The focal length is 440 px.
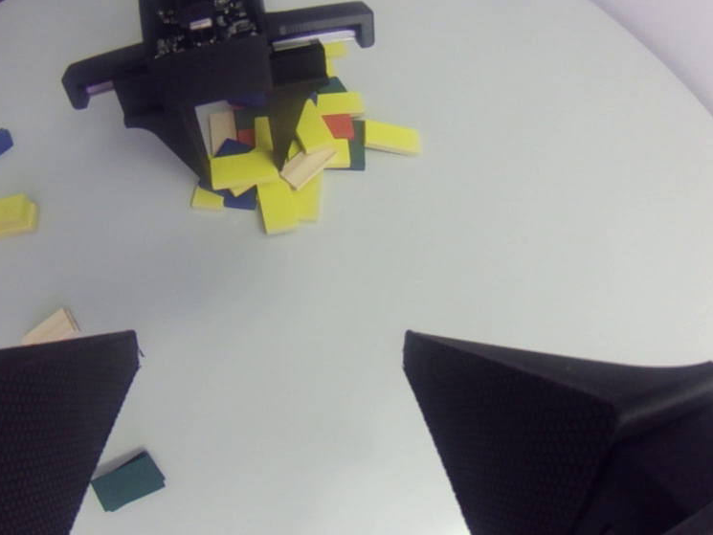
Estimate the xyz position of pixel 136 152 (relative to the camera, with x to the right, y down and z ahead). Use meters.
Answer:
(-0.164, -0.086, 0.292)

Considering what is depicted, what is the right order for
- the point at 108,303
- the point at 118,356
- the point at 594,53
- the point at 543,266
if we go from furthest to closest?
the point at 594,53, the point at 543,266, the point at 108,303, the point at 118,356

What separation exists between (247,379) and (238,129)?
0.583 ft

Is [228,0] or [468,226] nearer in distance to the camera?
[228,0]

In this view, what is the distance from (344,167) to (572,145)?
20.8 cm

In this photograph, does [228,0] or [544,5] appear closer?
[228,0]

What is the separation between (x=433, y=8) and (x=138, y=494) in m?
0.48

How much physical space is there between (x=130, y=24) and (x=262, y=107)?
0.655 feet

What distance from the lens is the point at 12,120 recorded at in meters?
0.29

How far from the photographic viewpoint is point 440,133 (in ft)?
1.07

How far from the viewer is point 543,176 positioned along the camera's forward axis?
0.32m

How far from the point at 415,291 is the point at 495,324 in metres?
0.06

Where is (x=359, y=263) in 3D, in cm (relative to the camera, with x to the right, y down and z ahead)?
(0.2, -0.2, 28.0)

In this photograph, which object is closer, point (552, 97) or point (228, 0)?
point (228, 0)

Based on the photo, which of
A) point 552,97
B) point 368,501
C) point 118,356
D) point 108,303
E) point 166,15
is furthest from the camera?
point 552,97

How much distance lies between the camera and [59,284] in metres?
0.25

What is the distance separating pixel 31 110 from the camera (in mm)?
298

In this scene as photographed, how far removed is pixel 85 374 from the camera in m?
0.07

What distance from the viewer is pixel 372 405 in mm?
250

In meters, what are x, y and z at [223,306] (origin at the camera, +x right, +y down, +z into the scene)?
(-0.081, 0.025, 0.259)

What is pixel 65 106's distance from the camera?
30.2 cm

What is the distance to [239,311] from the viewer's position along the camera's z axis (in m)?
0.26

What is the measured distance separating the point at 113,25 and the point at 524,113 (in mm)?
408
